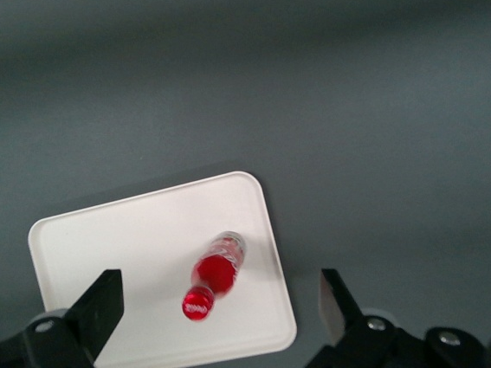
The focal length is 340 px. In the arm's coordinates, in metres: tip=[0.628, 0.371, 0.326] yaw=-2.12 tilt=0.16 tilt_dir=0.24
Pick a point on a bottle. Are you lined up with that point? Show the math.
Bottle: at (216, 268)
Spot straight below the gripper: (260, 194)
Gap right in the image ~ -0.041 m
Gap up in the image ~ -0.066 m
Image right, in the arm's axes = (cos(yaw), sin(yaw)) = (cos(-2.12), sin(-2.12)) = (-0.522, -0.853)
Image up, in the arm's axes = (-sin(yaw), cos(yaw)) = (0.853, -0.522)
Move = gap right * image right + gap up * image up = -0.041 * (-0.522, -0.853) + (-0.066) * (0.853, -0.522) = (-0.035, 0.069) m
Goal = tip + move = (0.628, 0.371) + (-0.035, 0.069) = (0.593, 0.440) m
Distance to move = sqrt((-0.035)**2 + 0.069**2) = 0.077 m
Lined up (within 0.02 m)? 0.077 >= 0.02, so no
